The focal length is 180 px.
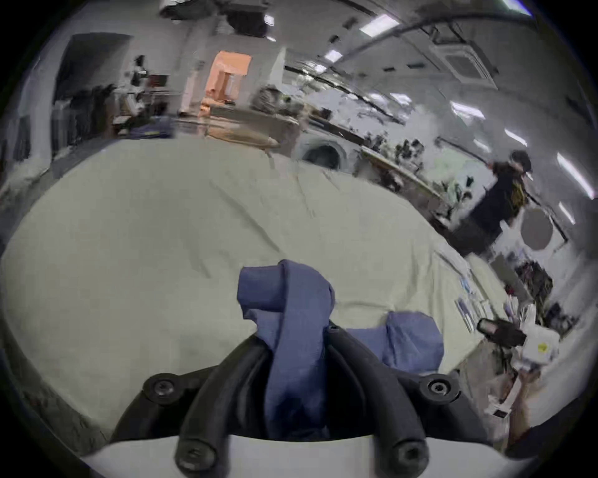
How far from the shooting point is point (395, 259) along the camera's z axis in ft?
1.754

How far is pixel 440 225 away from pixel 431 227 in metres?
3.131

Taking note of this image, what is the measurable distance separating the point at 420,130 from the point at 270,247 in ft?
24.783

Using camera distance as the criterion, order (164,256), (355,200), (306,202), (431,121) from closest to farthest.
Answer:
(164,256) → (306,202) → (355,200) → (431,121)

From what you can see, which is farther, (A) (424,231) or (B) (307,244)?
(A) (424,231)

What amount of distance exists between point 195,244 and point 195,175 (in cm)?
29.5

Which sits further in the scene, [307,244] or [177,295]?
[307,244]

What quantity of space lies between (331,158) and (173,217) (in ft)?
4.933

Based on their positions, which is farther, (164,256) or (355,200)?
(355,200)

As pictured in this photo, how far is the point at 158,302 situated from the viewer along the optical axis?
206 mm

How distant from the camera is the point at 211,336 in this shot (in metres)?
0.210

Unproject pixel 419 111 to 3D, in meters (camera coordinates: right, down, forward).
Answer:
(4.429, -4.723, 4.395)

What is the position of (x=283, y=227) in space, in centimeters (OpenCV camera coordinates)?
(-4.0, -3.2, 44.7)

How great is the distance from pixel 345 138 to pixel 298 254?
1.415 m

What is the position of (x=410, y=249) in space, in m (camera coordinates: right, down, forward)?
(0.453, 0.039, 0.633)

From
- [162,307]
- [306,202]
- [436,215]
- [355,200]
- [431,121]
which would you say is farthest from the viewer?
[431,121]

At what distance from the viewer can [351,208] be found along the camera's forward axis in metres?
0.696

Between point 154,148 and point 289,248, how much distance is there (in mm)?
726

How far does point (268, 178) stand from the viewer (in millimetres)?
634

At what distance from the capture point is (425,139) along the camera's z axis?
16.221 ft

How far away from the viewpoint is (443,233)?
322.3 centimetres

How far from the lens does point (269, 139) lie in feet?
5.520

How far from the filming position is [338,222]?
0.569m
